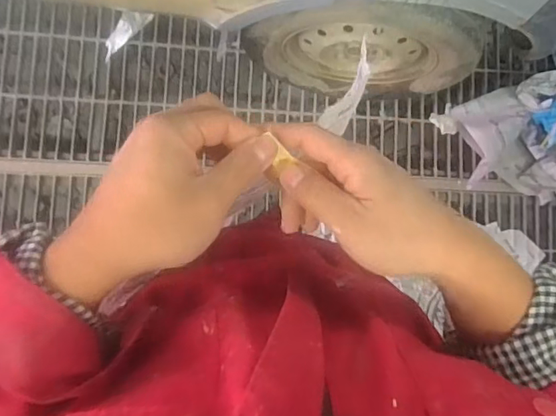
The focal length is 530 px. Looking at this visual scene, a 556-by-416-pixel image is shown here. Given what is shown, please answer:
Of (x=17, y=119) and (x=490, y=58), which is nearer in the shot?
(x=17, y=119)

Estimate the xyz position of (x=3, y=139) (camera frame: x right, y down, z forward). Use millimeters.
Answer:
(-747, -189, 1474)

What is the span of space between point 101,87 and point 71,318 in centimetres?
130.5

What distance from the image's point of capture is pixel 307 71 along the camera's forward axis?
1.422m

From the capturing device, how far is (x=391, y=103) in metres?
1.580

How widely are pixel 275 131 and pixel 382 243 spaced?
0.106 m

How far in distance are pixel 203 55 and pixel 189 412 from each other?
4.620ft

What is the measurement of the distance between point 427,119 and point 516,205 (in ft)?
1.256

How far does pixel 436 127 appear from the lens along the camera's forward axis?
1.572m

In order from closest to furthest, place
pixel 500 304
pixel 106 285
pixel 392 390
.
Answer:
pixel 392 390 → pixel 106 285 → pixel 500 304

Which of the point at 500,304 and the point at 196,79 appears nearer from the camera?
the point at 500,304

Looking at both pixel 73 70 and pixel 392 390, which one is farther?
pixel 73 70

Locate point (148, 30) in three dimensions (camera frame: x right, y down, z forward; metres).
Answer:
(-0.365, -0.504, 1.484)

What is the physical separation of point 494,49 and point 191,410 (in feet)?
5.531

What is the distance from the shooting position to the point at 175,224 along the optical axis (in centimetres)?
31.8

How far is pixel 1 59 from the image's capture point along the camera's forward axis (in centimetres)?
148.3

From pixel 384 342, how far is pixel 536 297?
4.44 inches

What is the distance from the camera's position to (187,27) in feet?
4.907

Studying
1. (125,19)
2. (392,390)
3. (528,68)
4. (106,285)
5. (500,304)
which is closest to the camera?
(392,390)

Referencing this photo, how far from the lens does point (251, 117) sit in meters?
1.569

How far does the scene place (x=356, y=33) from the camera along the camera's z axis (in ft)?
3.852

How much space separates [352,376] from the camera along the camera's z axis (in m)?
0.296

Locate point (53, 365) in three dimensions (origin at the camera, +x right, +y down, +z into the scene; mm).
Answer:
(-121, 85, 298)
